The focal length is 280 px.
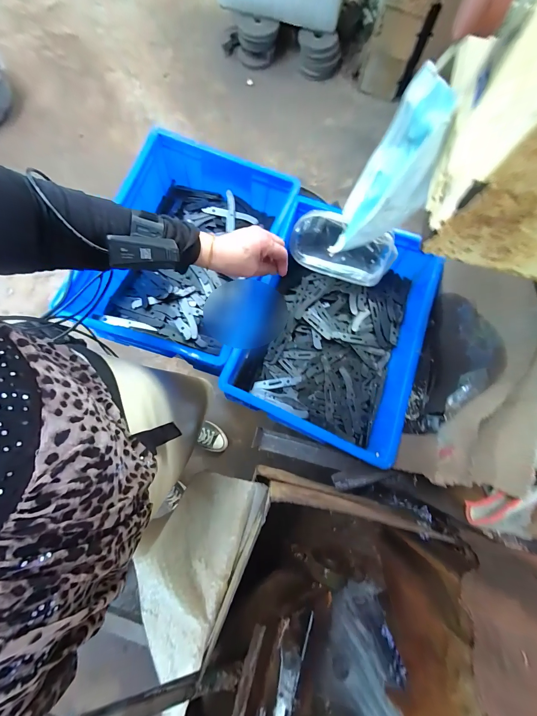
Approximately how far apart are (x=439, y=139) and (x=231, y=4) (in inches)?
73.34

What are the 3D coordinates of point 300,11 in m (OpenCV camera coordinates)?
(0.145, -1.579, 1.295)

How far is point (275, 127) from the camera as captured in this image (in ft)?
4.567

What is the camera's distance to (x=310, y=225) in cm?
54.9

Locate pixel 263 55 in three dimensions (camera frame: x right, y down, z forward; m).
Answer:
(-0.028, -1.567, 1.474)

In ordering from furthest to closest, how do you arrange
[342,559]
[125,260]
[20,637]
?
[342,559] → [125,260] → [20,637]

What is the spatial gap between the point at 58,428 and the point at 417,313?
0.563m

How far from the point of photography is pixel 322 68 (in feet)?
4.904

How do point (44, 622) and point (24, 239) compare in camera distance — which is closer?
point (44, 622)

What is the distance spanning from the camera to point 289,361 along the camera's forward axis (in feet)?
1.838

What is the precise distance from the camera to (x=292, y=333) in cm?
58.3

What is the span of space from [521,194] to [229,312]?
47.6 cm

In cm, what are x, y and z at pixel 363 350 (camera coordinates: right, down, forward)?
(18.6, -1.4, 55.6)

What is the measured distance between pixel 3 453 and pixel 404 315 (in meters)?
0.594

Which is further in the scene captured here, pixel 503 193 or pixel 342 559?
pixel 342 559

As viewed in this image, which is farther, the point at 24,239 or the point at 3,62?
the point at 3,62

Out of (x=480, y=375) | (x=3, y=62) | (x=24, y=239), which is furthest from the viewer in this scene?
(x=3, y=62)

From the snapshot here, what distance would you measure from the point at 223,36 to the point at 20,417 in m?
2.109

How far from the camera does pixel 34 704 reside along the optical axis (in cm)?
17.4

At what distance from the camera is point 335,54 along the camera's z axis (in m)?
1.445

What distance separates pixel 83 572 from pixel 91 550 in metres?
0.013

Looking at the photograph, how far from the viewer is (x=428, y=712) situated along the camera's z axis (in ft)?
0.974

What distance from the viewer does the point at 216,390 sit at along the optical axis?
1155 mm
